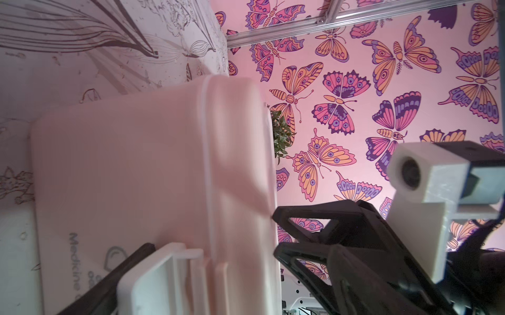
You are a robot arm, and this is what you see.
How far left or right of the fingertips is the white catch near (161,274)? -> Left by 3 cm
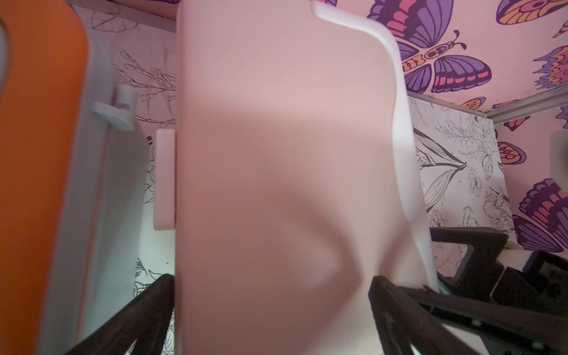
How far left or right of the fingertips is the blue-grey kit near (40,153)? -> Left by 8 cm
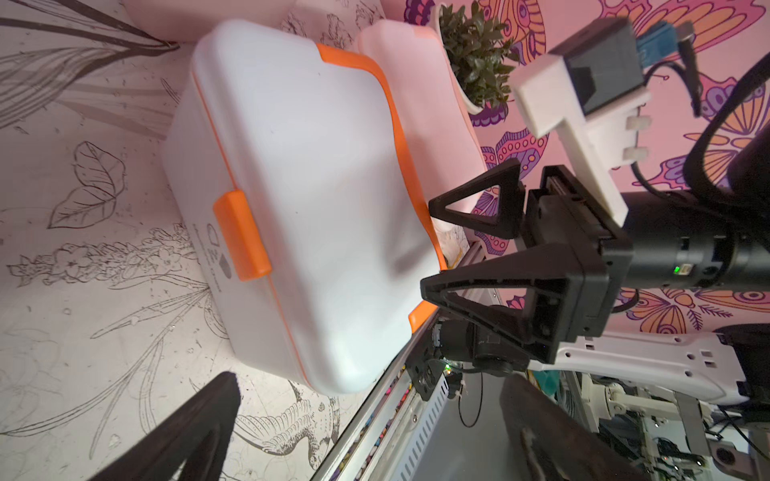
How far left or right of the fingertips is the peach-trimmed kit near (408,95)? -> Right by 4 cm
